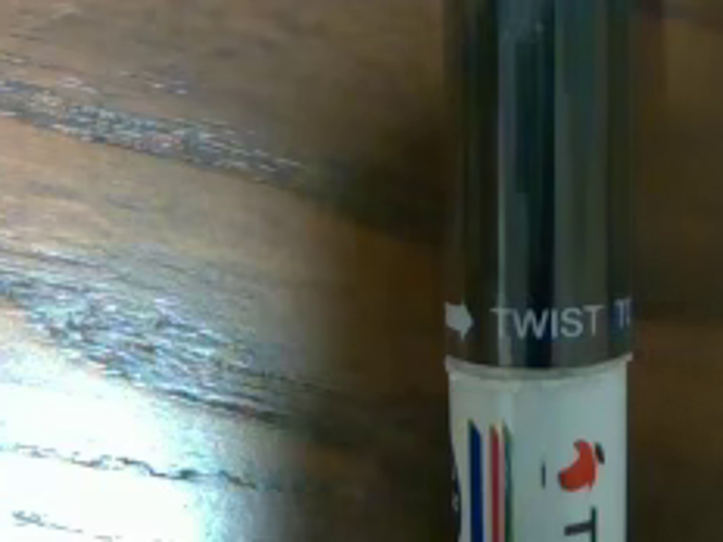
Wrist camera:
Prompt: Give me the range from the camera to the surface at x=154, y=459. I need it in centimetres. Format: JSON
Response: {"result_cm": 9.6}

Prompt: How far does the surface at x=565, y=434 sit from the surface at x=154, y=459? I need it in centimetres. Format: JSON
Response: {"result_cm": 3.9}

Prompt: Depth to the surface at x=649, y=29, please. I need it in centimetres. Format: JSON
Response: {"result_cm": 8.6}

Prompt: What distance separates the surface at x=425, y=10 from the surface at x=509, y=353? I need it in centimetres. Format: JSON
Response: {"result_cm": 3.1}

